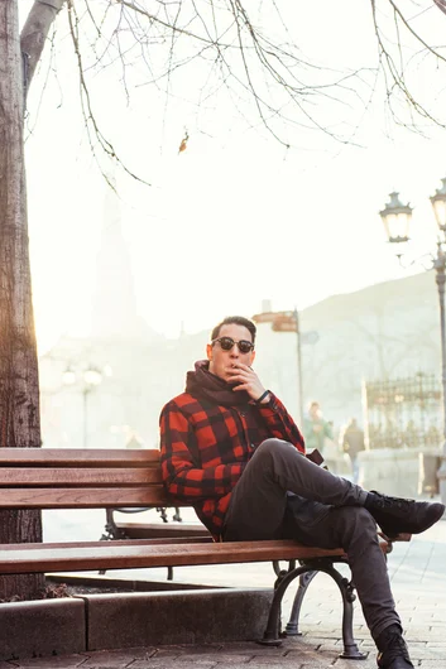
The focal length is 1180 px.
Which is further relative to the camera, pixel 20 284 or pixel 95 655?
pixel 20 284

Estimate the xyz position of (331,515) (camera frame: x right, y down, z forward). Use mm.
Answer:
(446, 745, 4823)

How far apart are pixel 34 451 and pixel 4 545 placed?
473 millimetres

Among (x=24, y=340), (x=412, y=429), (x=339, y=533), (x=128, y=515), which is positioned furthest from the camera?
(x=412, y=429)

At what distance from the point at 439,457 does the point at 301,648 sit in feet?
60.8

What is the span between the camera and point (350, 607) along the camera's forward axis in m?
5.03

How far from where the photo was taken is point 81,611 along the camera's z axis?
503 centimetres

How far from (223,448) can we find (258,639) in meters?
0.94

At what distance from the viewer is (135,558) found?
458cm

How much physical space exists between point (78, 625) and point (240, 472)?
0.95 metres

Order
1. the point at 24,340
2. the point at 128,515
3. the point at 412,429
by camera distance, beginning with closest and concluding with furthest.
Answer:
the point at 24,340, the point at 128,515, the point at 412,429

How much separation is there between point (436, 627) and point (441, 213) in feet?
37.4

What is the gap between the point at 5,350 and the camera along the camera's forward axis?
588cm

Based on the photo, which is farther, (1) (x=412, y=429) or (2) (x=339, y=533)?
(1) (x=412, y=429)

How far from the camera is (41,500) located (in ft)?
16.8

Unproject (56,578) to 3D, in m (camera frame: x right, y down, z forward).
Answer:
(-0.94, 1.38, 6.65)

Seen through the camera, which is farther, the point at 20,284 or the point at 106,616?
the point at 20,284

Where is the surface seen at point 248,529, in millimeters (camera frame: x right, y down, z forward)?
(109, 844, 5078)

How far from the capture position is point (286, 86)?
7406 millimetres

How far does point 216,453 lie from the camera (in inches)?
209

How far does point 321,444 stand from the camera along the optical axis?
21819mm

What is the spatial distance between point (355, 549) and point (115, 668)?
1065 millimetres

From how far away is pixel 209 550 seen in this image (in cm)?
473
